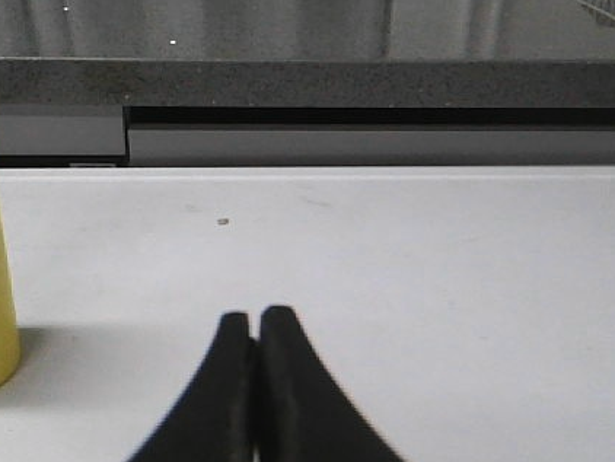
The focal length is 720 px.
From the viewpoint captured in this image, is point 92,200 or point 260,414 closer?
point 260,414

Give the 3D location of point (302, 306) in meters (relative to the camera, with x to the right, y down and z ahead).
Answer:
(-0.003, 0.046, 0.441)

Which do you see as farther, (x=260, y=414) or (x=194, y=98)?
(x=194, y=98)

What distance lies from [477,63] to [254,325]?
0.309 metres

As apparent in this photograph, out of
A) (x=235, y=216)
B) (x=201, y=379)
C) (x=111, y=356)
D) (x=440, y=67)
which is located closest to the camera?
(x=201, y=379)

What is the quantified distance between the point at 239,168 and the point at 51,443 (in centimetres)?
30.8

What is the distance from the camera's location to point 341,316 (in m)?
0.434

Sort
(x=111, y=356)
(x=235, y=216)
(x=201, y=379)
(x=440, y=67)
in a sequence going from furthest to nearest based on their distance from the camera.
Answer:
1. (x=440, y=67)
2. (x=235, y=216)
3. (x=111, y=356)
4. (x=201, y=379)

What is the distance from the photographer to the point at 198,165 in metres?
0.610

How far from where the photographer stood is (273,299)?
44.6 cm

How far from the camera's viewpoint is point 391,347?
41.3 cm

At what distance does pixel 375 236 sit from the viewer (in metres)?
0.515

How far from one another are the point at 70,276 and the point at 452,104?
32.4cm

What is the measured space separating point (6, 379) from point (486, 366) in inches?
9.94

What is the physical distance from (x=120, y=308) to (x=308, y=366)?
1.163 feet

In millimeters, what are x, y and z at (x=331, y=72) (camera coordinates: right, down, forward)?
(19, -125, 559)

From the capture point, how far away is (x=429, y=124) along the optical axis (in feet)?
2.055

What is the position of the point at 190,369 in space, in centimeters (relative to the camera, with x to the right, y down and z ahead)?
(-6.3, 7.4, 38.9)

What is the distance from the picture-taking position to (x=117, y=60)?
1.773ft

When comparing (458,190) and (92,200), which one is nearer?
(92,200)

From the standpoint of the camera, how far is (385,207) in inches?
21.78

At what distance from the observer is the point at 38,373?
14.84 inches

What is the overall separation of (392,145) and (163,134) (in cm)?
19.5
